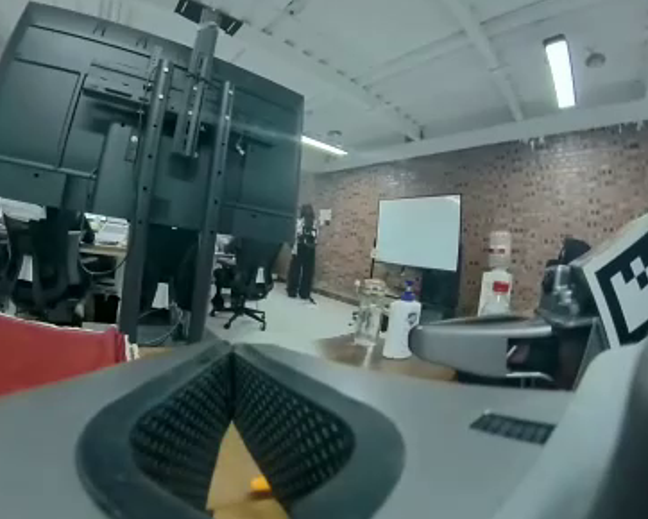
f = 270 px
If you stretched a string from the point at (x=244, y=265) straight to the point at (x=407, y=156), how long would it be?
About 3.3 m

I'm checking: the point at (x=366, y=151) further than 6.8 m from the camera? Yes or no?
No

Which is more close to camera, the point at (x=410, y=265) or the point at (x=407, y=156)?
The point at (x=410, y=265)

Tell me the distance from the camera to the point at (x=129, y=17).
About 1.5 m

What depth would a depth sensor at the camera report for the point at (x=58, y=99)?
About 0.4 m

